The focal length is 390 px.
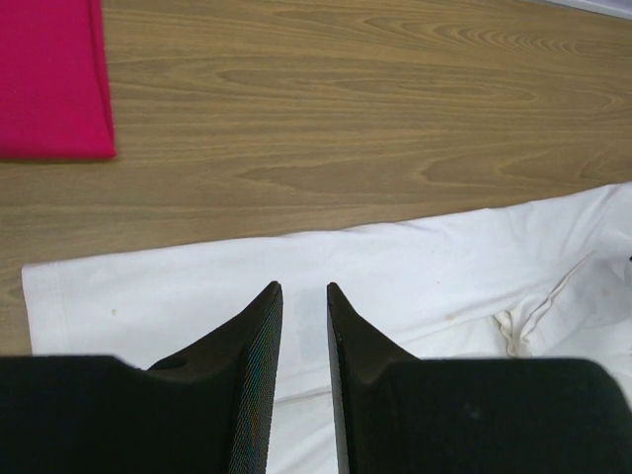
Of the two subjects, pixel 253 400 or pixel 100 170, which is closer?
pixel 253 400

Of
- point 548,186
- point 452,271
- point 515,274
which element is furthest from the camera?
point 548,186

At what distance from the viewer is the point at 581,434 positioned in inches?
1.15

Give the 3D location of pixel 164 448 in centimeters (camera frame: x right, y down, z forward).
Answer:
(-1.9, 2.6, 4.7)

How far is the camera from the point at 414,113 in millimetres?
411

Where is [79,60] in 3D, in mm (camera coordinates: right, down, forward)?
(-179, -136, 286)

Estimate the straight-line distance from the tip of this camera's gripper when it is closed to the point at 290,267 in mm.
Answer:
182

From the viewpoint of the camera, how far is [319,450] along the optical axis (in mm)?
313

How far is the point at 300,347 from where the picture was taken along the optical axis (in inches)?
12.70

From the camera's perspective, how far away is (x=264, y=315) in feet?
0.346

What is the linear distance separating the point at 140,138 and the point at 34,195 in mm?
86

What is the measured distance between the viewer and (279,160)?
1.143ft

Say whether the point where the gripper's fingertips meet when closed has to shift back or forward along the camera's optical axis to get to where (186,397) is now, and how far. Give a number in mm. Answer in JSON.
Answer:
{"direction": "back", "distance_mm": 104}

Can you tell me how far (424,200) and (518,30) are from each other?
0.964 feet

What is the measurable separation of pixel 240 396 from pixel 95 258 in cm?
25.8

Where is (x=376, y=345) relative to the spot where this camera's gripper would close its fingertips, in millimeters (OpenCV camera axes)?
(19, 4, -63)

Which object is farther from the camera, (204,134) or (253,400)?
(204,134)

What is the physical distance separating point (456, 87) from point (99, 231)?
39.4 centimetres

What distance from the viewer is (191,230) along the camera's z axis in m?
0.311

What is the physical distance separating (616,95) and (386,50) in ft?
1.225

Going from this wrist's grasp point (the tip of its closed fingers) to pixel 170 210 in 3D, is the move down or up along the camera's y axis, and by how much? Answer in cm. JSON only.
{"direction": "up", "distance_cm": 4.4}

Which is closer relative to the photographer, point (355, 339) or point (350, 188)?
point (355, 339)

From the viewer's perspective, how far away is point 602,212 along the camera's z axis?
489 millimetres

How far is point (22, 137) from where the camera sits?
0.262 m

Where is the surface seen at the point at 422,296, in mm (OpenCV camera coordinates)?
(99, 53, 370)

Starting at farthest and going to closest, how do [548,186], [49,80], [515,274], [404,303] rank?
1. [548,186]
2. [515,274]
3. [404,303]
4. [49,80]

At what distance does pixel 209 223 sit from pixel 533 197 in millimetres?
370
